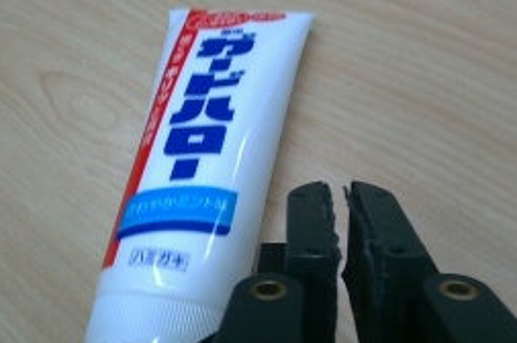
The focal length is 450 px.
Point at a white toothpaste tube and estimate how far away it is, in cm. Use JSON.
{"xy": [184, 235], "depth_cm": 12.5}
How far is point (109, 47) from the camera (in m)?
0.192
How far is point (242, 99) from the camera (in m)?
0.146
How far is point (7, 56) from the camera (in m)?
0.192
